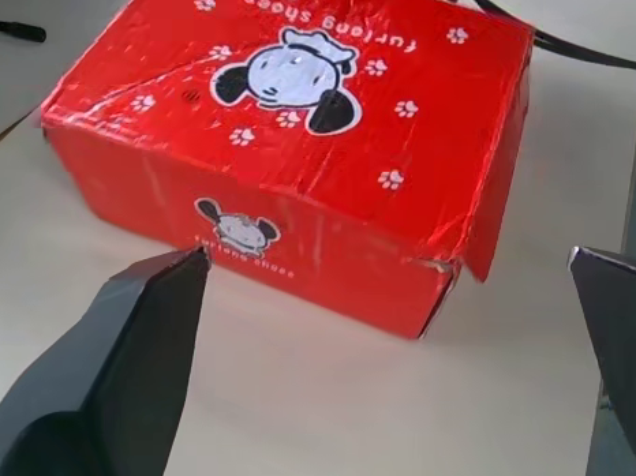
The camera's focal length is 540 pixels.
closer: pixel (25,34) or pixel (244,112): pixel (244,112)
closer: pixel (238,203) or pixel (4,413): pixel (4,413)
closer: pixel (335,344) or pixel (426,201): pixel (426,201)
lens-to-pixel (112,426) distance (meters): 0.066
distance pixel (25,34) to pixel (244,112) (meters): 0.255
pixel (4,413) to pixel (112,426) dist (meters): 0.012
